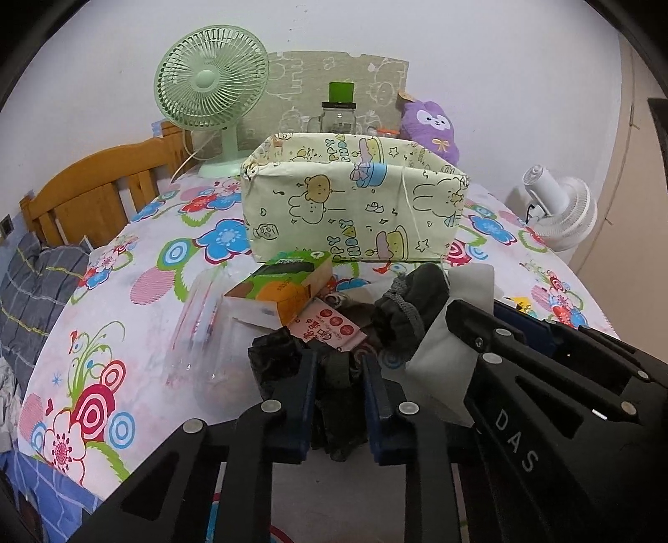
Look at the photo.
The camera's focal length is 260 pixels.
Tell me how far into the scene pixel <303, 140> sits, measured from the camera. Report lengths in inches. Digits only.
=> 11.1
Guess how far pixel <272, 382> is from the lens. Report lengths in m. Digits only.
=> 0.115
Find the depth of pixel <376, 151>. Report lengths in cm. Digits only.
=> 29.7
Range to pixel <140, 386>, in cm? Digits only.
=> 13.6
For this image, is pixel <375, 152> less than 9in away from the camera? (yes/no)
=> no
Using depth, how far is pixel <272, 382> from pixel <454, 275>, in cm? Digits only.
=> 11.2
